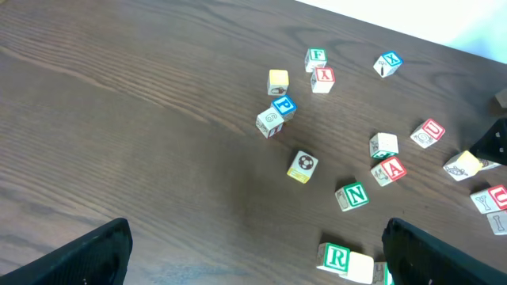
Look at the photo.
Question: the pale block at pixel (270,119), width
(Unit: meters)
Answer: 0.039 meters.

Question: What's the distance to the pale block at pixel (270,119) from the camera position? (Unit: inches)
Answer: 15.0 inches.

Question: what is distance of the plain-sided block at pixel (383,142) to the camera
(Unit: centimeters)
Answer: 38.2 centimeters.

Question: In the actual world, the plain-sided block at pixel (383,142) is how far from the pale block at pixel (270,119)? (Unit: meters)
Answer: 0.171 meters.

